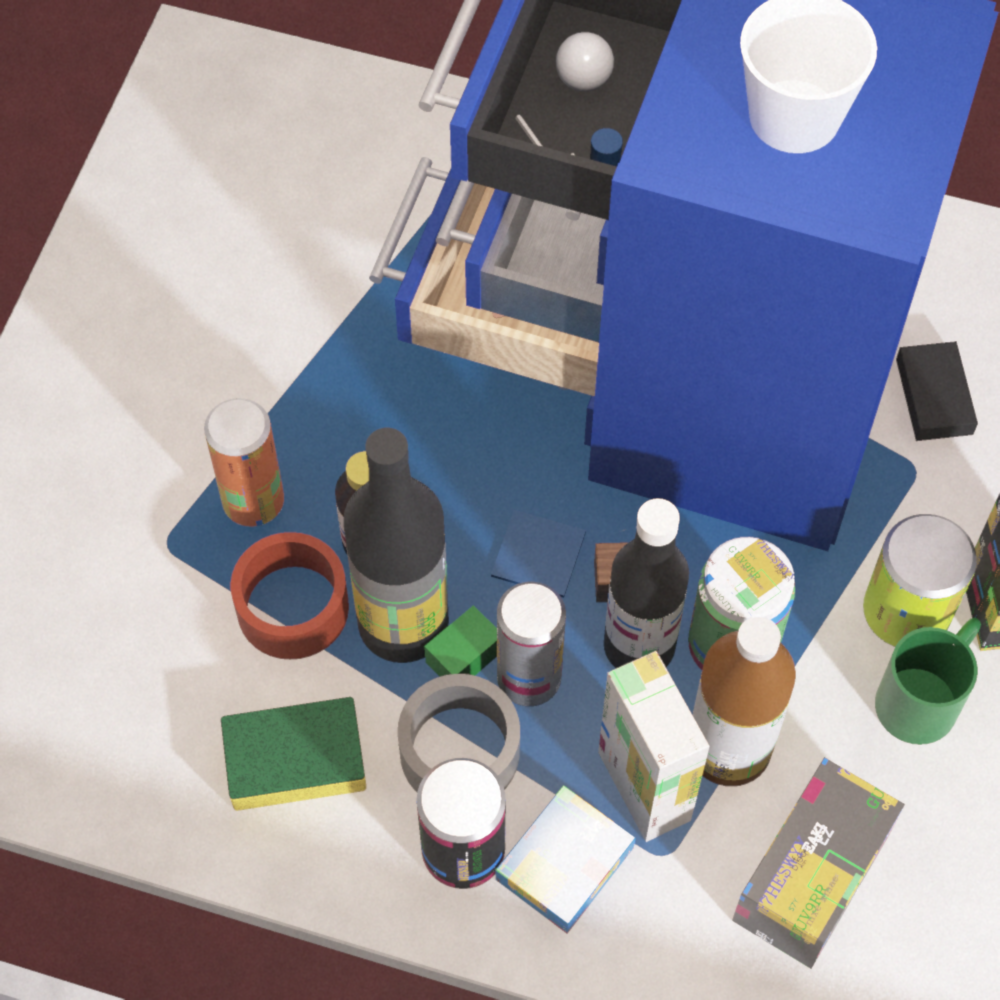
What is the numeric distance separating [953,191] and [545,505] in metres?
1.461

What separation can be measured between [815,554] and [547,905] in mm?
389

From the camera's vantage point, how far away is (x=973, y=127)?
3.117 m

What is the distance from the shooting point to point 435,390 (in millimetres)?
1870

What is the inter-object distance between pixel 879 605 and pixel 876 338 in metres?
0.298

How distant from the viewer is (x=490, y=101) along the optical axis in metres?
1.511

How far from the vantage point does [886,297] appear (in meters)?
1.456

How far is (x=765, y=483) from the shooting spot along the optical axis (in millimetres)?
1732

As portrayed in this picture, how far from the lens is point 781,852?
160.2 centimetres

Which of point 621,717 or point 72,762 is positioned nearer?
point 621,717

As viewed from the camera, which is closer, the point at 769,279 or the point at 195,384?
the point at 769,279

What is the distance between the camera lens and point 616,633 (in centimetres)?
169.1

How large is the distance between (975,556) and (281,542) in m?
0.560

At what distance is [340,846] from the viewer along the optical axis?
5.505ft

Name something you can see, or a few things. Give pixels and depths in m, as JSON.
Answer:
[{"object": "mug", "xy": [928, 679], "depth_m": 1.740}, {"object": "block", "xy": [463, 645], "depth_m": 1.720}]

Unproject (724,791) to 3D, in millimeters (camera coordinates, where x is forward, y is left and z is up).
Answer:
(1699, -180, -233)

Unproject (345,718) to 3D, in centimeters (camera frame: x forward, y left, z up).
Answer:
(169.2, 12.3, -17.4)

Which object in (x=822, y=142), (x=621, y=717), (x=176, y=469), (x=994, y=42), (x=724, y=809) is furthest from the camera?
(x=994, y=42)
